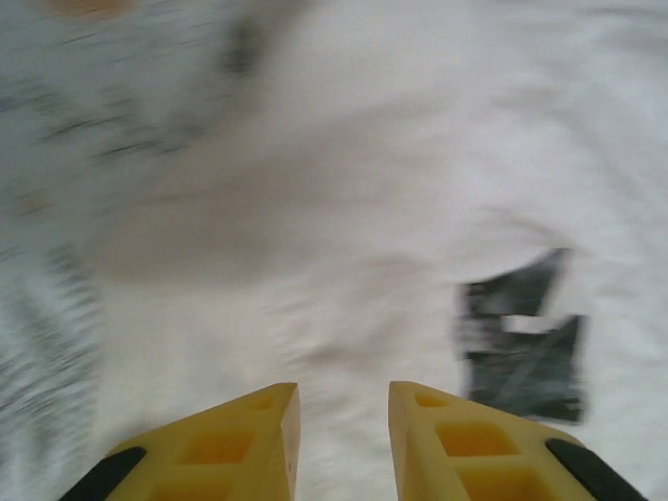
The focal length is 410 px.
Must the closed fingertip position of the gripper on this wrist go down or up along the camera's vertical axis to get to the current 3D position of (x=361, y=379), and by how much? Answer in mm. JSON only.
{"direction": "down", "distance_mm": 20}

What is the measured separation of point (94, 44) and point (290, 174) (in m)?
0.092

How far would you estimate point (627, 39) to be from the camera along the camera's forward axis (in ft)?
0.720

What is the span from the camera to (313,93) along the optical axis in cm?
17.8

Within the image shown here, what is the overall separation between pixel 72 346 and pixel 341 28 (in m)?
0.172

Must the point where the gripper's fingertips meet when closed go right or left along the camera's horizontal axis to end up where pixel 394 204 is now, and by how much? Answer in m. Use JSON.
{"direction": "right", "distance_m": 0.023}

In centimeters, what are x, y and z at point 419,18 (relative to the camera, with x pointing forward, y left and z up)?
(19.3, -3.9, 11.1)

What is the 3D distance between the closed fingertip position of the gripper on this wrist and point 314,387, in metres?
0.077

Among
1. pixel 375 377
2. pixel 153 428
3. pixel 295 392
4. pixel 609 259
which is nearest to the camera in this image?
pixel 295 392

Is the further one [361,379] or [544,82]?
[544,82]

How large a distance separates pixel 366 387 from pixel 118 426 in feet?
0.316

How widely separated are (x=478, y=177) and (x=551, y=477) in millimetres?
156

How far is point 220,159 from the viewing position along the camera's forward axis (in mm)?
166

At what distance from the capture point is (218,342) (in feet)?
0.524

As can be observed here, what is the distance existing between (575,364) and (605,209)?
0.264 ft

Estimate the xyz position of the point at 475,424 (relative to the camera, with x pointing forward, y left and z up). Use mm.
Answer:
(70, -24, -30)

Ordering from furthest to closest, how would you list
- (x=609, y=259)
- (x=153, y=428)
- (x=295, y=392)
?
(x=609, y=259), (x=153, y=428), (x=295, y=392)

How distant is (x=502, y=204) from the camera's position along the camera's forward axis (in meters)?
0.193

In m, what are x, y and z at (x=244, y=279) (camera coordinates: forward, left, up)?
(0.164, 0.037, -0.011)

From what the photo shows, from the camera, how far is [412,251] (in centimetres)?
18.1

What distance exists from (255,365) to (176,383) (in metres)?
0.030

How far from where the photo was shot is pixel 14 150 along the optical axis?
0.493ft

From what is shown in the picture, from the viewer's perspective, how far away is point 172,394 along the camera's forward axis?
0.507 ft

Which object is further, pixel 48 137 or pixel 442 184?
pixel 442 184

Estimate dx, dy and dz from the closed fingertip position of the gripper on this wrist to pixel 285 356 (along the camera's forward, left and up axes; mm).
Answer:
(71, 23, -8)

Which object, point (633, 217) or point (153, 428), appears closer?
point (153, 428)

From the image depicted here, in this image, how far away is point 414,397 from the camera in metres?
0.080
